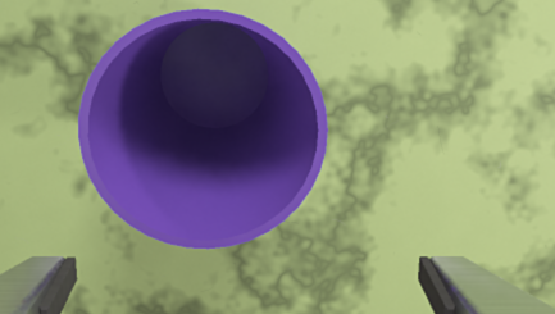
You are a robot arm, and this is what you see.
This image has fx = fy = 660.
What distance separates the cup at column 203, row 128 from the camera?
Approximately 29.7 cm.
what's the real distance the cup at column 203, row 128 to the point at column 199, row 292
Approximately 8.5 cm.
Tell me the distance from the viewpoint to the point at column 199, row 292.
Approximately 32.9 cm.
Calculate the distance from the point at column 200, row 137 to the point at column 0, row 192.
Approximately 10.1 cm.
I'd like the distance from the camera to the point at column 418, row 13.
Approximately 29.3 cm.
